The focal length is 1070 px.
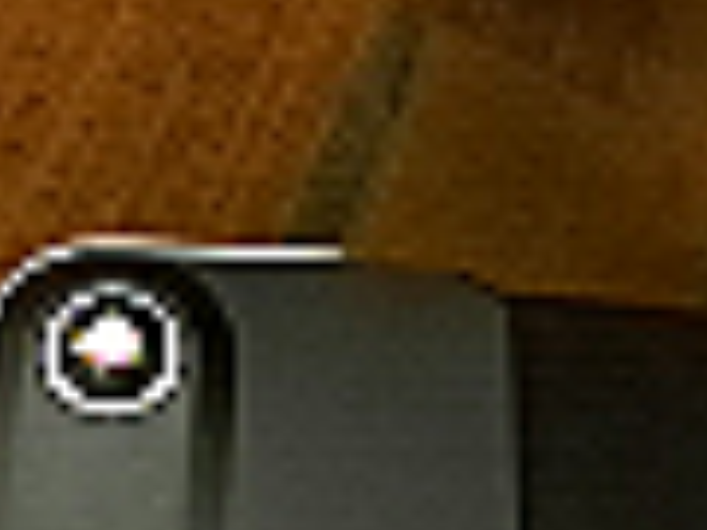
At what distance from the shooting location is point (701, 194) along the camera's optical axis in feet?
2.860

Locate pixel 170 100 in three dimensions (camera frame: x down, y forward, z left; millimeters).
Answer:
(-118, 805, 129)

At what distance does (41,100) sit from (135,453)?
1.395 ft

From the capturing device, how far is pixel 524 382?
504 mm

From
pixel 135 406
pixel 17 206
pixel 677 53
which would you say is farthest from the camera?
pixel 677 53

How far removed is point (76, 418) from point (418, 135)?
0.460 m

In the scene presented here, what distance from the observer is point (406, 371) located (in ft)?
1.518

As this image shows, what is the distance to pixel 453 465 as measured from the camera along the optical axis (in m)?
0.447

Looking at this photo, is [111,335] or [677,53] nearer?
[111,335]

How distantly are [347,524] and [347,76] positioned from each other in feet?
1.568

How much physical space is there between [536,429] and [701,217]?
438mm

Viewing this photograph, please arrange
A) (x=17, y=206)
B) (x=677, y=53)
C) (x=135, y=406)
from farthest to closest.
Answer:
(x=677, y=53) > (x=17, y=206) > (x=135, y=406)

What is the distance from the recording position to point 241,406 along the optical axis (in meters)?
0.445

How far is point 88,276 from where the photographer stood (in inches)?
17.93

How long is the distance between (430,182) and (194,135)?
0.176m

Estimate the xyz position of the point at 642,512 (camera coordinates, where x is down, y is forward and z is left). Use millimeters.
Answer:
(116, 482, -134)

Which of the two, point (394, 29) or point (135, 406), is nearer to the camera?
point (135, 406)

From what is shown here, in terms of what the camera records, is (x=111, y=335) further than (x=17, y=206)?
No

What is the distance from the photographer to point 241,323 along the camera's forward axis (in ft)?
1.512

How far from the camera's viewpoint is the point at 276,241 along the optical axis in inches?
30.84

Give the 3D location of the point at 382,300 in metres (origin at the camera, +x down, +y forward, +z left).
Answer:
(0.016, 0.476, -0.014)

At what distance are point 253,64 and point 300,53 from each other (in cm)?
3.8

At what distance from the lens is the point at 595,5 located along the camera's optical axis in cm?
90.8
